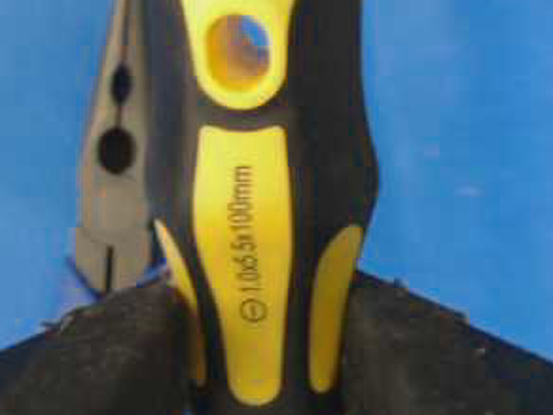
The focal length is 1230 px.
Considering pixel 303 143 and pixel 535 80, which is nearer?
pixel 303 143

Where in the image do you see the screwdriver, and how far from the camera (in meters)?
(256, 230), 0.119 meters

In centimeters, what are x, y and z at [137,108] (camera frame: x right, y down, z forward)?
(-2.8, -2.0, 25.3)

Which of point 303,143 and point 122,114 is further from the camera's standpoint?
point 122,114

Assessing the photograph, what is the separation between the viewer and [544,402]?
99mm

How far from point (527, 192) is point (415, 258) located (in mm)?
27

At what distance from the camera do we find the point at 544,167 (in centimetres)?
25.8

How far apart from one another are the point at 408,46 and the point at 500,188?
36mm

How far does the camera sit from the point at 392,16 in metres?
0.258

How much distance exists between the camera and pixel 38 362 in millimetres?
111

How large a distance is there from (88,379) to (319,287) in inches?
1.09

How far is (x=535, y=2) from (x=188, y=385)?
14.2 cm

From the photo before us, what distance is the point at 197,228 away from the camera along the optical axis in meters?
0.120

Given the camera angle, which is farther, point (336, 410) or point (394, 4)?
point (394, 4)

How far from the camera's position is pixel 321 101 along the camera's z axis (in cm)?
11.6

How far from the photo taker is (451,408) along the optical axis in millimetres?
98

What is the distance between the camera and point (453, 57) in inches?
10.12

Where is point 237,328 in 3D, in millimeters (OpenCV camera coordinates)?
(-4, 12, 126)
